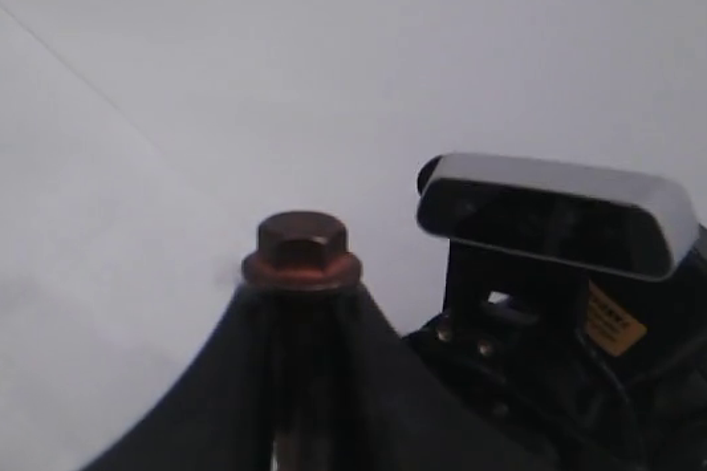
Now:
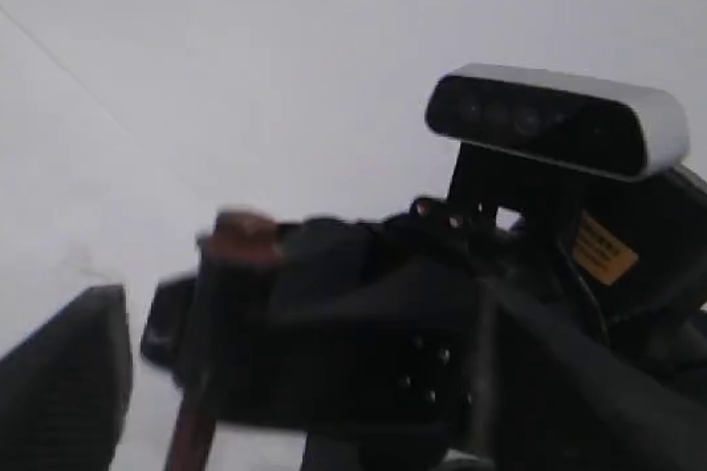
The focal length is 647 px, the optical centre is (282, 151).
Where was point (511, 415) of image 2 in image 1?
on the gripper
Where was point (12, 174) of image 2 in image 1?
[58, 204]
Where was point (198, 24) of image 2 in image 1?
[231, 41]
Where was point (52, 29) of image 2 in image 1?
[80, 46]
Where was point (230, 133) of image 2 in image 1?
[263, 148]
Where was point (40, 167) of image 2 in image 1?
[82, 193]
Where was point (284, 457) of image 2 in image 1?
hidden
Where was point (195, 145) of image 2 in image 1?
[227, 160]
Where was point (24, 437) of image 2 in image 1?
on the gripper
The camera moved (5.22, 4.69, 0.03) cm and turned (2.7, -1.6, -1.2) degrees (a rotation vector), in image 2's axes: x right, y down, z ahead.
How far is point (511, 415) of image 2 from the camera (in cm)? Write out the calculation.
Match in image 1: it moves with the camera, so can't triangulate
Depth ≈ 10.1 cm
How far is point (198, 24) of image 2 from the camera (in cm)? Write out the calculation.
Match in image 1: (231, 41)
Lens distortion: small
Corrected for the turn = (231, 41) rotated by (-2.7, 1.6, 1.2) degrees = (251, 71)
Disparity in x = 251 - 198 = 53 px
Pixels from centre = 251 - 282 = -31 px
Depth = (focal length · move right - pixels from centre · move ahead) / disparity = (647 · 5.22 - (-31) · 0.03) / 53 = (3377.34 - (-0.93)) / 53 = 3378.27 / 53 = 63.7 cm
